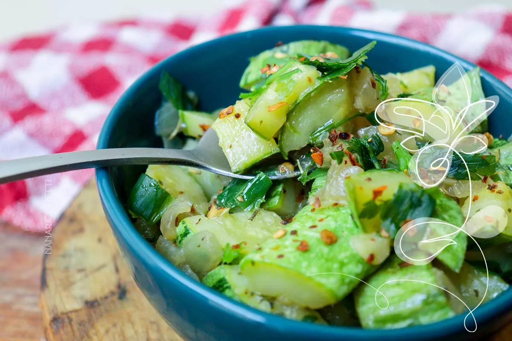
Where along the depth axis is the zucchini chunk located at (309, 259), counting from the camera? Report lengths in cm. around 20.4cm
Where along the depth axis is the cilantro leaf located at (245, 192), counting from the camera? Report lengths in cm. around 24.4cm
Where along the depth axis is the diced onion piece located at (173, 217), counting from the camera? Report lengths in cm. around 24.4cm
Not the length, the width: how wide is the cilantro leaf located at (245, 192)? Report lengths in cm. around 1.1cm
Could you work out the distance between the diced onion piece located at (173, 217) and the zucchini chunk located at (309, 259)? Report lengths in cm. around 5.9cm
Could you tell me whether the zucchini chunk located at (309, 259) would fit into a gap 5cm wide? yes
